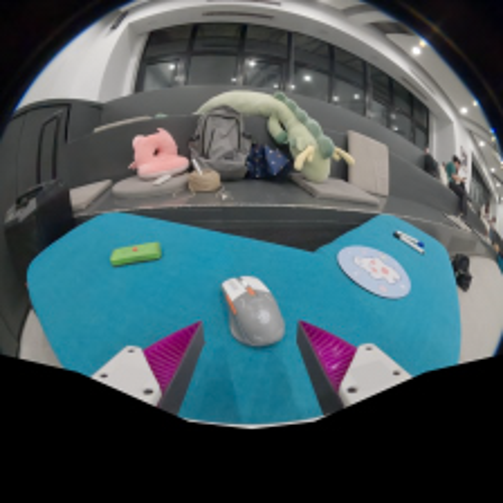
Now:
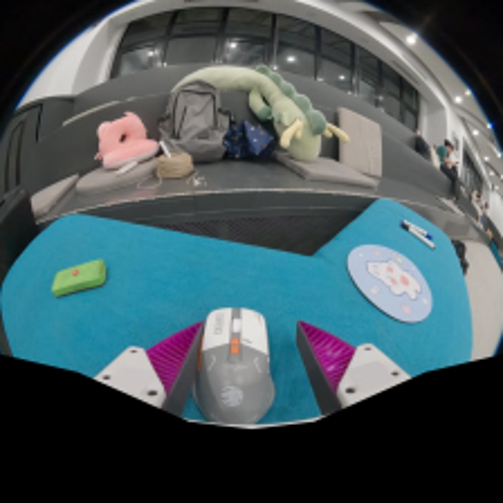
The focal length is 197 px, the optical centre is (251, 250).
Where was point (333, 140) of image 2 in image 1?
[342, 162]
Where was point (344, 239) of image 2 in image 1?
[339, 242]
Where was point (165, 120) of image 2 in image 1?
[194, 140]
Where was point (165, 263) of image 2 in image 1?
[207, 249]
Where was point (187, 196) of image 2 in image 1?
[217, 207]
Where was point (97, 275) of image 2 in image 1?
[155, 251]
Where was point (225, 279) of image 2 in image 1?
[250, 259]
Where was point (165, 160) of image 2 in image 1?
[196, 176]
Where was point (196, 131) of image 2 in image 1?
[223, 152]
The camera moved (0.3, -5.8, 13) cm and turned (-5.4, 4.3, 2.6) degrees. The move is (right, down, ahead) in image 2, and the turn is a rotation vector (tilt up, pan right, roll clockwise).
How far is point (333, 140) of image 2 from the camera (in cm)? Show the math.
Match in image 1: (342, 162)
Lens distortion: too large to triangulate
Depth by eye ≈ 111.7 cm
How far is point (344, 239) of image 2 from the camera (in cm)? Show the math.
Match in image 1: (339, 242)
Lens distortion: too large to triangulate
Depth by eye ≈ 38.6 cm
